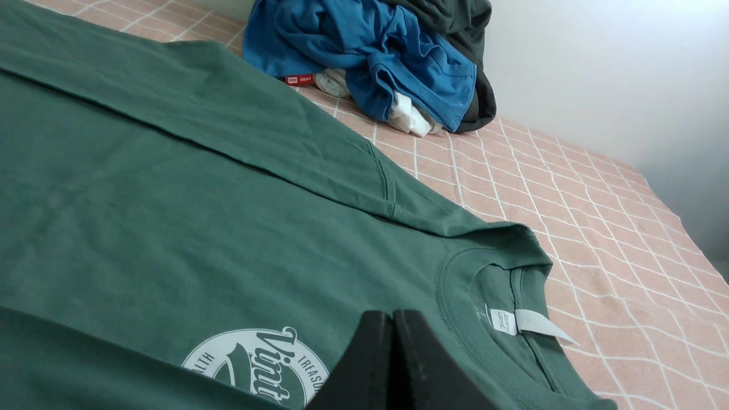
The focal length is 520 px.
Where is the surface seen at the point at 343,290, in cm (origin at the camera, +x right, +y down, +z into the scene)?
(-2.2, 5.2, 34.9)

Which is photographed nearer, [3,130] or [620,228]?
[3,130]

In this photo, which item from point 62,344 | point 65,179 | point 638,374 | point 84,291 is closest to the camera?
point 62,344

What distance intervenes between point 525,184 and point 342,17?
0.285m

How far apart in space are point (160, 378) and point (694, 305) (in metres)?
0.509

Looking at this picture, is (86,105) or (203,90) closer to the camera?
(86,105)

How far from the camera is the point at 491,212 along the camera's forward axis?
1.734 feet

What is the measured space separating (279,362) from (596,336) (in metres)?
0.264

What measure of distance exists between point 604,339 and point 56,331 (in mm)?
378

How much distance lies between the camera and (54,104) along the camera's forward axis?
0.394 metres

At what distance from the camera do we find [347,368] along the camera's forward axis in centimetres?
8.9

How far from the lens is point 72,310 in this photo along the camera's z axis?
26.3 cm

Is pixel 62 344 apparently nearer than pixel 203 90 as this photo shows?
Yes

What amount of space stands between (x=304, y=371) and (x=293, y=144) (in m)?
0.242

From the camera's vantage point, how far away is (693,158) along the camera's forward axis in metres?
0.824

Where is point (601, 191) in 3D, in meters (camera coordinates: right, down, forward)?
(0.302, -0.031, 0.695)

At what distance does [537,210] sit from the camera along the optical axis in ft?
1.881

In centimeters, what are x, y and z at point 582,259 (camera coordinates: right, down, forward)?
(20.7, 4.5, 51.7)

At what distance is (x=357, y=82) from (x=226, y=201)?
267 mm

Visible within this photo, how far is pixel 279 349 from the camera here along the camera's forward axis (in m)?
0.291

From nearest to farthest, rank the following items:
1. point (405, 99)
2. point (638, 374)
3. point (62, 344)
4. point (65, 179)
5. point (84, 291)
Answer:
point (62, 344) → point (84, 291) → point (65, 179) → point (638, 374) → point (405, 99)

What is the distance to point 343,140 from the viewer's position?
49.7cm

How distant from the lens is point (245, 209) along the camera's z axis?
1.249ft
